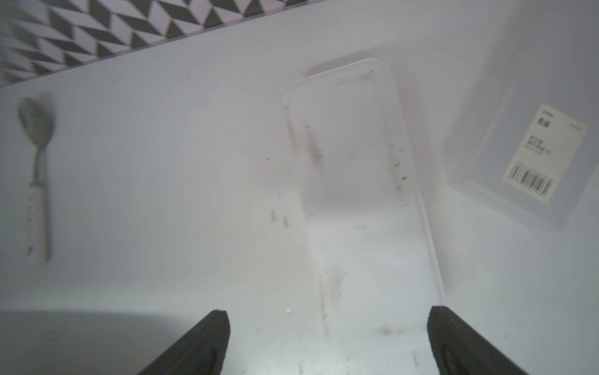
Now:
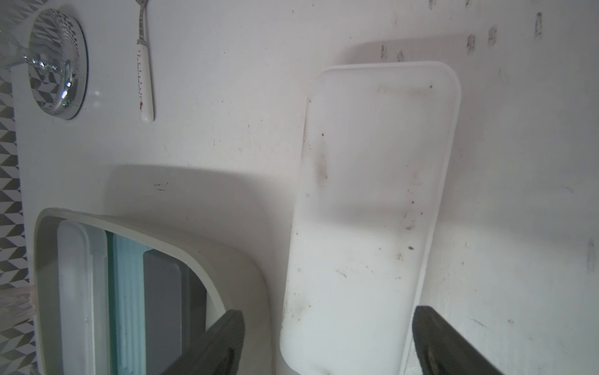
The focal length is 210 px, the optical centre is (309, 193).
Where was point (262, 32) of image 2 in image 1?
[172, 188]
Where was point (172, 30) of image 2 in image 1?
[77, 173]
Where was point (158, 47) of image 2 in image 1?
[59, 187]
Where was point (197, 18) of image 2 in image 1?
[106, 166]
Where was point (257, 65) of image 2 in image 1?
[169, 214]
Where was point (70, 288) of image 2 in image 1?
out of view
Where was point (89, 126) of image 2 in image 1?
out of view
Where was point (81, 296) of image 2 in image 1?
out of view
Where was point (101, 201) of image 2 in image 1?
out of view
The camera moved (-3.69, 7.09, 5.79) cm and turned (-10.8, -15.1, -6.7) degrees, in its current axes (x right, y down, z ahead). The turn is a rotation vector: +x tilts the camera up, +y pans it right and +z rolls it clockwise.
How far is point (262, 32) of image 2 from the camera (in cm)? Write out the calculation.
Match in image 1: (172, 188)
Lens distortion: small, but non-square pixels can throw off triangulation
Depth ≈ 18.6 cm
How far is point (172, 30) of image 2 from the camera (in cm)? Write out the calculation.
Match in image 1: (77, 173)
Lens distortion: small, but non-square pixels can throw off triangulation
Depth ≈ 23.6 cm
